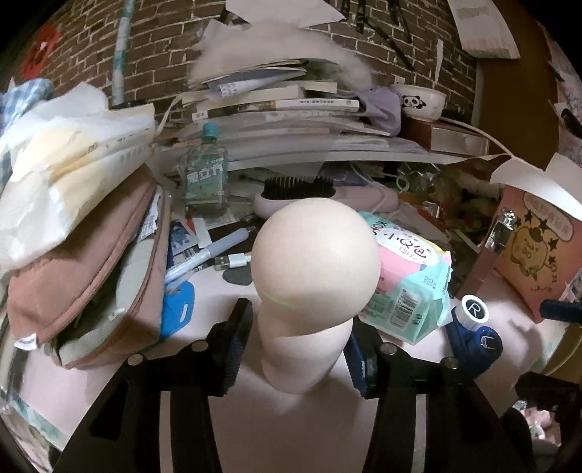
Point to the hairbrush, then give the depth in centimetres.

(x=302, y=189), 23.9 cm

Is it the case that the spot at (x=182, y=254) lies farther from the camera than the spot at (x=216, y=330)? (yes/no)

Yes

